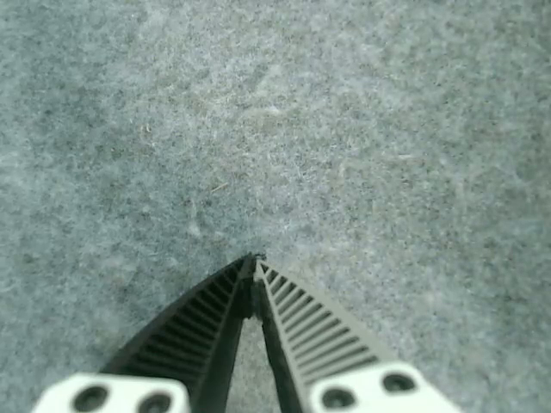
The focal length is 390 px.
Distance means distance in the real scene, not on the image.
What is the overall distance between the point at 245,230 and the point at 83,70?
0.085 metres

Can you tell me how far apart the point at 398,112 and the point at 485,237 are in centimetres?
5.3

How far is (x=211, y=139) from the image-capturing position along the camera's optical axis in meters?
0.141

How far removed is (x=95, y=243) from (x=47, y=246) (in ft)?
0.054

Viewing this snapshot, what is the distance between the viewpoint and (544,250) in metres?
0.135

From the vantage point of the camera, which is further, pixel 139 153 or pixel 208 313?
pixel 139 153

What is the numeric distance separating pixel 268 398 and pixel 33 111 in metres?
0.132

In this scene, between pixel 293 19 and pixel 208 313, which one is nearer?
pixel 208 313

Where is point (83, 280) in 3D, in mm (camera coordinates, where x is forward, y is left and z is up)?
(135, 67, -26)

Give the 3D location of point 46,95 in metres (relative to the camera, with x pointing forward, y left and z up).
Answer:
(0.143, 0.084, 0.040)

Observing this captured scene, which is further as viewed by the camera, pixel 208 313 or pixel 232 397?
pixel 232 397

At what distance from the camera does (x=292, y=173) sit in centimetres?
13.9

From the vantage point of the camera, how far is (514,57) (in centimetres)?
14.3

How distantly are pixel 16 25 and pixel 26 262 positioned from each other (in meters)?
0.090

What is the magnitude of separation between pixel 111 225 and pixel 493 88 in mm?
146

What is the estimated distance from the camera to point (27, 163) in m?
0.140

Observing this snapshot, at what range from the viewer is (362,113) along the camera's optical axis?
0.141m

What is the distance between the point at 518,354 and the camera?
0.131 metres

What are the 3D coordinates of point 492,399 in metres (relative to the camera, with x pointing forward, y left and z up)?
(0.130, -0.072, -0.065)

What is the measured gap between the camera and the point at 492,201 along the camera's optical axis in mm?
137

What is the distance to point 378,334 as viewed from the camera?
133 millimetres
